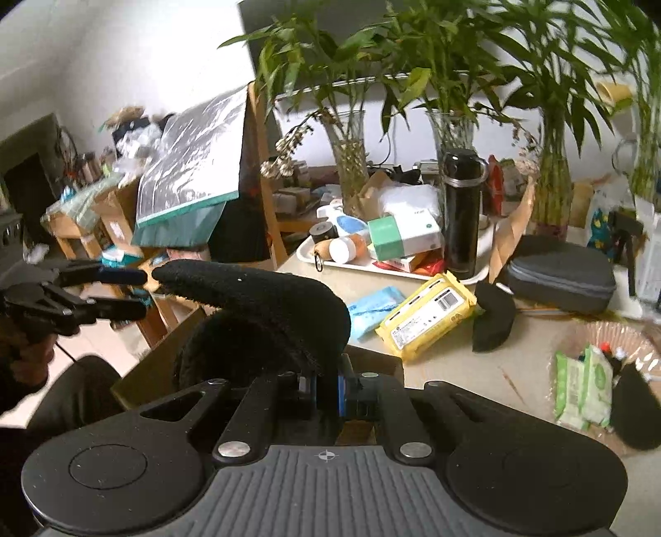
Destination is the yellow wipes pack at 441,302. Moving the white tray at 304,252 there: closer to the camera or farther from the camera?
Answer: closer
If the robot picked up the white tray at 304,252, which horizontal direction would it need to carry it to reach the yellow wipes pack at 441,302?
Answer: right
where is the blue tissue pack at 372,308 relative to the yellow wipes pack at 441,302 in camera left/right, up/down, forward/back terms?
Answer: 3.4 inches to the left, 0.6 inches down, 4.2 inches forward
